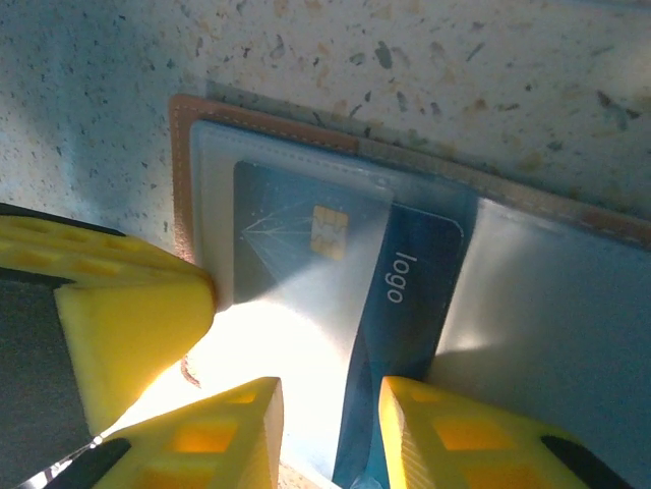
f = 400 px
**I'm trying to tell which is farther from the camera, the spot at pixel (x=26, y=121) or the spot at pixel (x=482, y=446).**
spot at pixel (x=26, y=121)

**is the spot at pixel (x=260, y=245) more distant from the lens than the spot at pixel (x=445, y=256)**
Yes

**Quick one: depth of the spot at pixel (x=84, y=63)? Use metres. Leave out the unit.**
0.137

**How far into the scene is the spot at pixel (x=374, y=473), counting from the camera? Use metres. Leave out the unit.**
0.106

**what is distance of the spot at pixel (x=332, y=51) to the camera
Use metres. Leave out the unit.**
0.083

